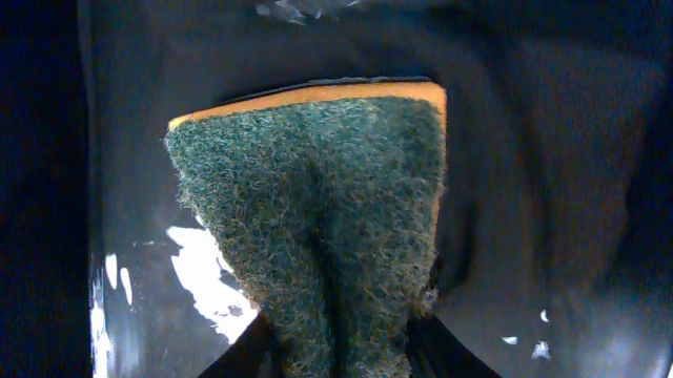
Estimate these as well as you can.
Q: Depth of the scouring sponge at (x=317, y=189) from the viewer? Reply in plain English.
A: Roughly 7.8 cm.
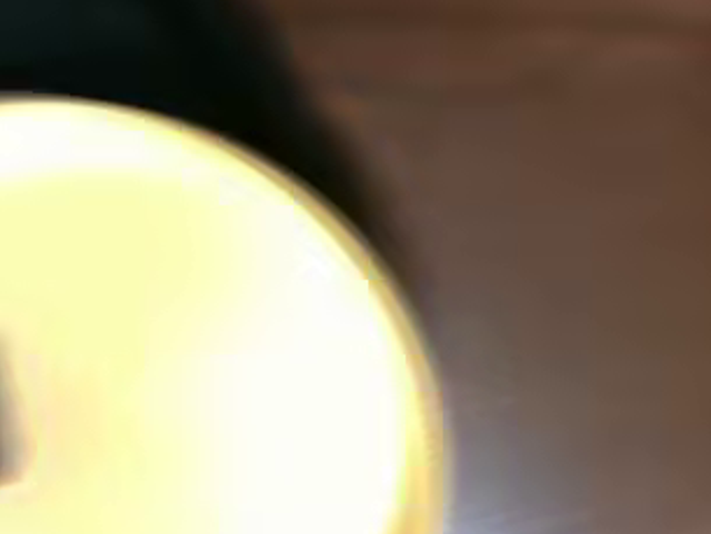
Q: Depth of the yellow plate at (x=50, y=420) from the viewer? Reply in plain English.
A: Roughly 21.5 cm.
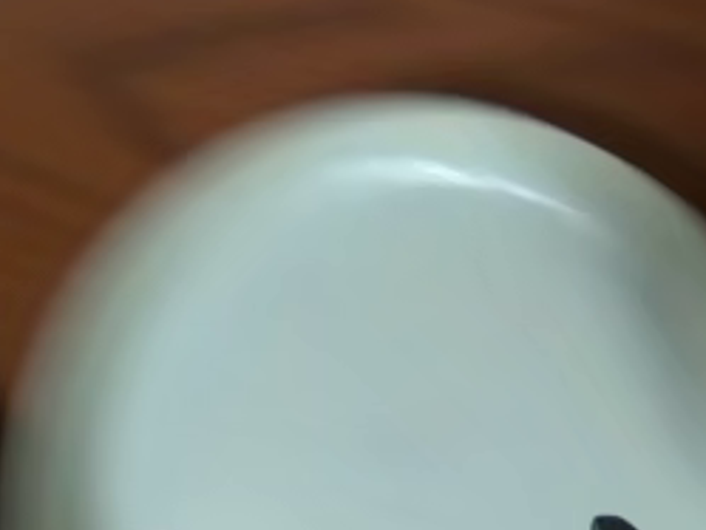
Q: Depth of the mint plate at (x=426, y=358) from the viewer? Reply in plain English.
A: Roughly 23.6 cm.
